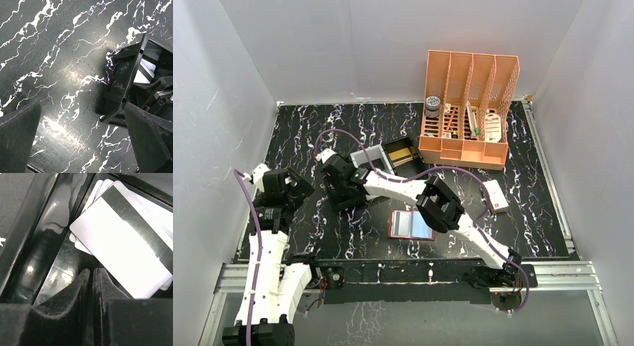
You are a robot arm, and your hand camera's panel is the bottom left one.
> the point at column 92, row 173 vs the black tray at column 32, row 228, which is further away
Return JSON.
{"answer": "point at column 92, row 173"}
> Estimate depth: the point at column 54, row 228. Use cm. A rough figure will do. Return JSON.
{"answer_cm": 12}
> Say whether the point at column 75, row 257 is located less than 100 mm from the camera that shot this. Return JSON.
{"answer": false}
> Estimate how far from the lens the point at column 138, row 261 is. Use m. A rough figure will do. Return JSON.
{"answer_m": 0.15}
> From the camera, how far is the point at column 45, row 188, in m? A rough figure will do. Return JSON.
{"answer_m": 0.08}
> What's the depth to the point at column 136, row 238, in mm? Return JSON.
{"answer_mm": 149}
